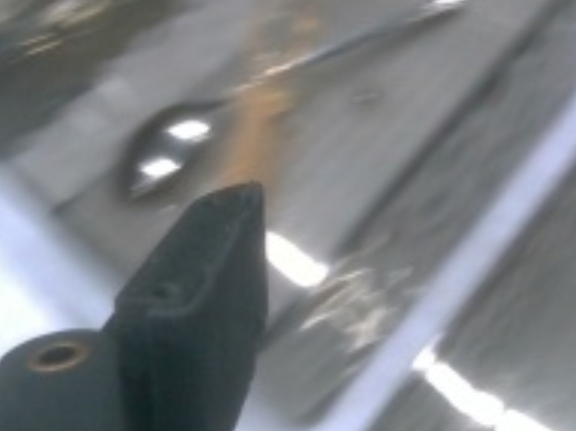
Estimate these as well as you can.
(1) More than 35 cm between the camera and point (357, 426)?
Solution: no
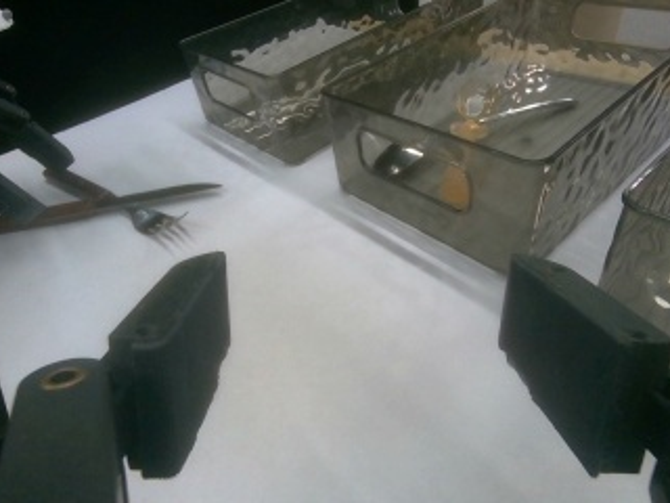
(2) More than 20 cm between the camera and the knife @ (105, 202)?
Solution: yes
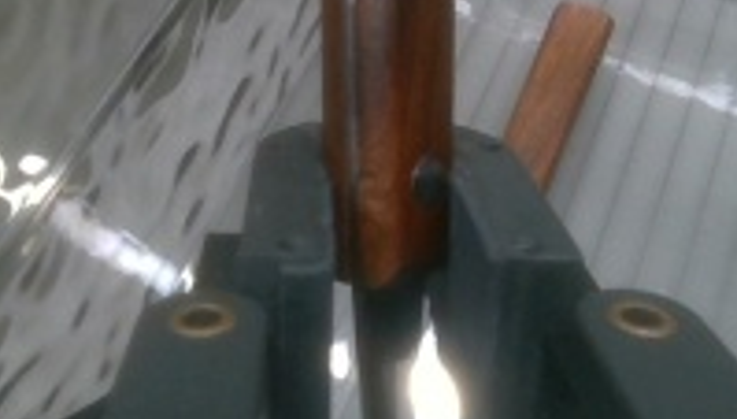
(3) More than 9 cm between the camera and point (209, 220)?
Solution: yes
